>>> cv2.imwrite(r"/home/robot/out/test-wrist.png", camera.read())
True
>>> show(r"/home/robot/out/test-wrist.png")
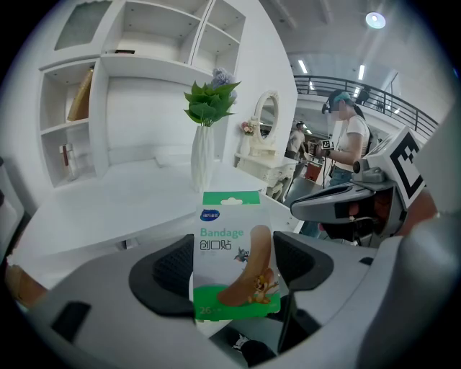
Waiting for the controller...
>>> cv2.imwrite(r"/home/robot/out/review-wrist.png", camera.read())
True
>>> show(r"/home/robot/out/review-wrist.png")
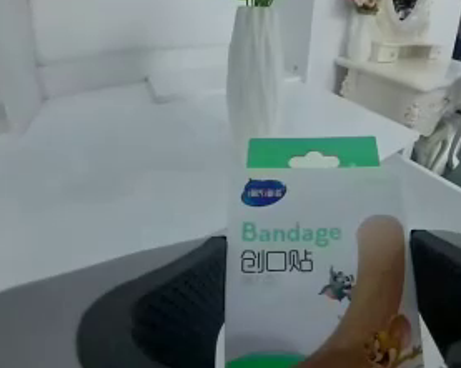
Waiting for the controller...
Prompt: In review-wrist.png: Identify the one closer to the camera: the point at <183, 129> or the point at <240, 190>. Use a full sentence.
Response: Depth-wise, of the point at <183, 129> and the point at <240, 190>, the nearer is the point at <240, 190>.

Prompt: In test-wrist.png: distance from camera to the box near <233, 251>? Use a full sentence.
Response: Seen from the camera, the box near <233, 251> lies at a depth of 0.079 metres.

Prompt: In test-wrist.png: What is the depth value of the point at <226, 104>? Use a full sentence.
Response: The distance from the camera to the point at <226, 104> comes out to 0.247 metres.

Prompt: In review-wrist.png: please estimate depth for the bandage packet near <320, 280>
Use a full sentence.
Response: The camera is separated from the bandage packet near <320, 280> by 0.084 metres.

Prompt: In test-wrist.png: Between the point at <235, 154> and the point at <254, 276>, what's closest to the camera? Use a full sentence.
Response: Of the point at <235, 154> and the point at <254, 276>, the shallower in depth is the point at <254, 276>.

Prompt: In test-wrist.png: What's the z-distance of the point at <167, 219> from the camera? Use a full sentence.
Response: From where the picture was taken, the point at <167, 219> is about 0.230 metres away.

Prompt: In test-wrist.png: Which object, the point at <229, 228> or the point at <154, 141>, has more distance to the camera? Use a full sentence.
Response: Of the point at <229, 228> and the point at <154, 141>, the one farther from the camera is the point at <154, 141>.

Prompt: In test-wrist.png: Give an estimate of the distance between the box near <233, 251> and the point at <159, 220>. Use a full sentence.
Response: The distance separating the box near <233, 251> and the point at <159, 220> is roughly 0.223 metres.

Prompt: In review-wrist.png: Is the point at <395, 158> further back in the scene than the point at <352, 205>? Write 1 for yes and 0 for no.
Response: 1

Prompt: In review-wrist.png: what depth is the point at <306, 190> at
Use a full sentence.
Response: The distance from the camera to the point at <306, 190> comes out to 0.094 metres.

